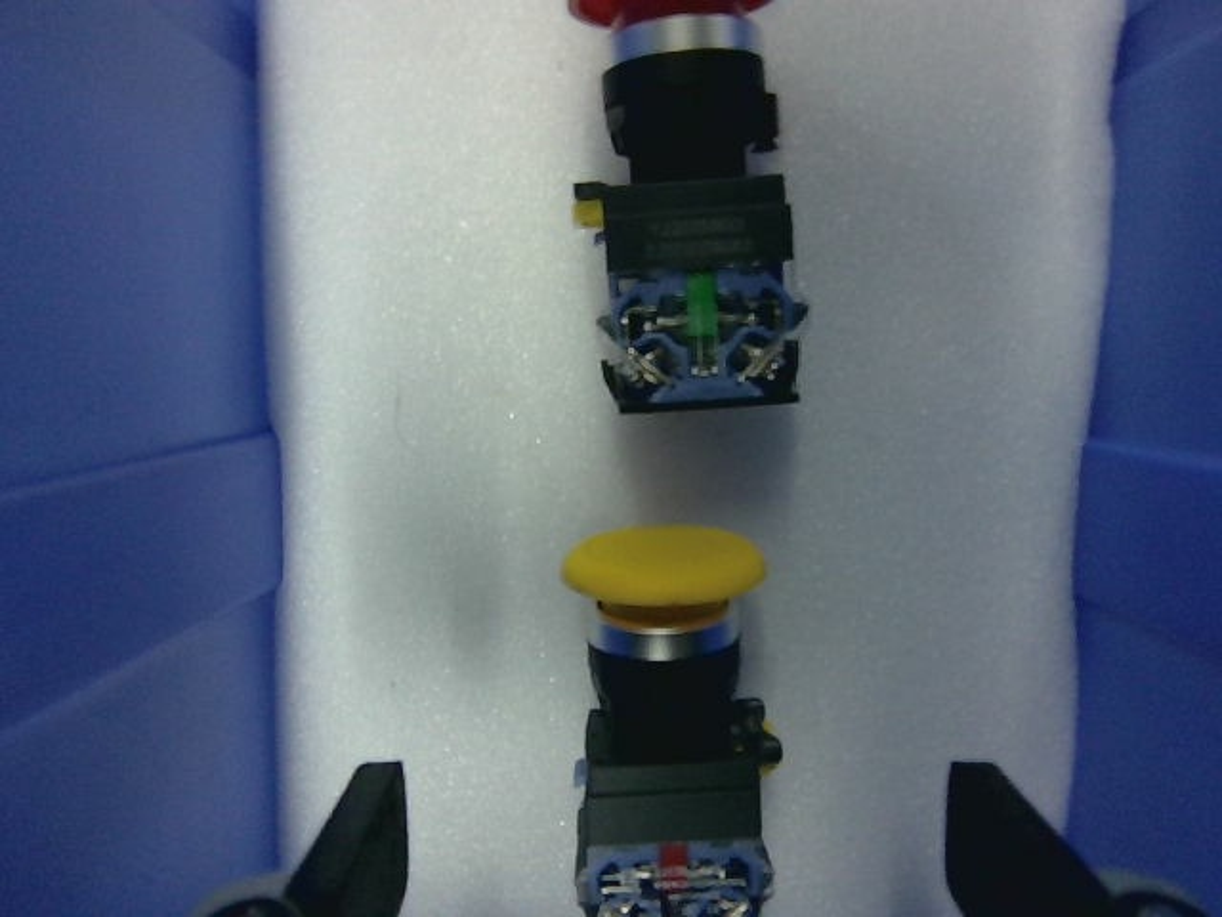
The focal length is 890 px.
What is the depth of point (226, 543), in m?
0.167
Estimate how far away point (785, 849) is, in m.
0.195
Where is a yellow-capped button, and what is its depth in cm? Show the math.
Position in the image: (652, 564)
Opposite edges: (564, 566), (764, 566)
Apparent size = 764 - 564 = 200 px
Physical size ≈ 3.9 cm
Depth = focal length × physical size / apparent size = 890 × 3.9 / 200 = 17.4 cm
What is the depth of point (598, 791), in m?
0.160
